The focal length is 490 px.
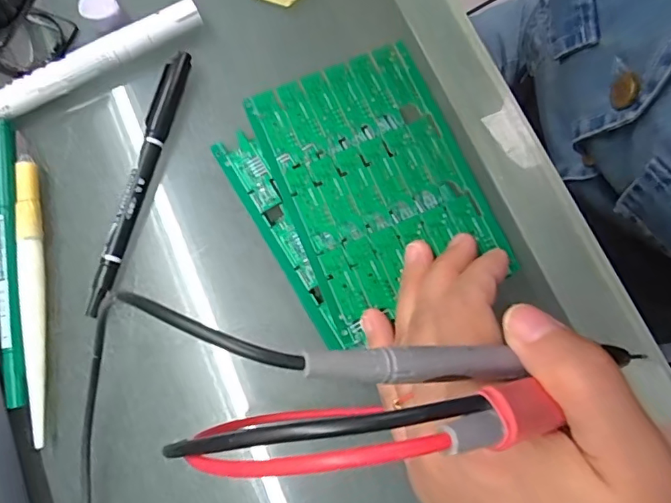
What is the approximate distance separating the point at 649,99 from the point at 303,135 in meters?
0.16

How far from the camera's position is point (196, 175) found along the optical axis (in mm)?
252

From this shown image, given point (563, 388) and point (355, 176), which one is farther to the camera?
point (355, 176)

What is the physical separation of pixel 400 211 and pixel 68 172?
170 mm

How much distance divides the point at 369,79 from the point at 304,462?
0.646 ft

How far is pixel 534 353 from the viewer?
14.2 centimetres

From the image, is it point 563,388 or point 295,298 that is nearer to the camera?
point 563,388

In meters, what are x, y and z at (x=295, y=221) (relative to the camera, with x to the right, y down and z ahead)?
(-0.019, -0.014, 0.231)

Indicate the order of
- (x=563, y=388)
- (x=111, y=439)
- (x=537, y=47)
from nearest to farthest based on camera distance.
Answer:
(x=563, y=388) → (x=111, y=439) → (x=537, y=47)

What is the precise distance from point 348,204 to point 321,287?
41 mm

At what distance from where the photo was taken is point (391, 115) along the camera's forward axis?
0.24 metres

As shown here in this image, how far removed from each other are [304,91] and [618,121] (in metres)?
0.16

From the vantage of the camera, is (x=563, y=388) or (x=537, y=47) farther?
(x=537, y=47)

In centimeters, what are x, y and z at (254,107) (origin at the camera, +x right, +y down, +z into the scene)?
(-4.0, -7.1, 24.3)

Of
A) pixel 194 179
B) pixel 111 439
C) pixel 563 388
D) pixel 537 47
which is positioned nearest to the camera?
pixel 563 388

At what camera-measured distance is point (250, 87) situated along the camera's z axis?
268 millimetres

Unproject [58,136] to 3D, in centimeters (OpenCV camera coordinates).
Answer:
(-14.6, -6.1, 25.8)

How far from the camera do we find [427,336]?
17.6 cm

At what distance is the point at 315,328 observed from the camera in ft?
0.74

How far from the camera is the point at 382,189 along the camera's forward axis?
0.23m

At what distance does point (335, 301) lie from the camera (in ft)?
0.73

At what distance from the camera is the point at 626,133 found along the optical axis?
250mm

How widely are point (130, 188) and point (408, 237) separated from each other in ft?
0.45
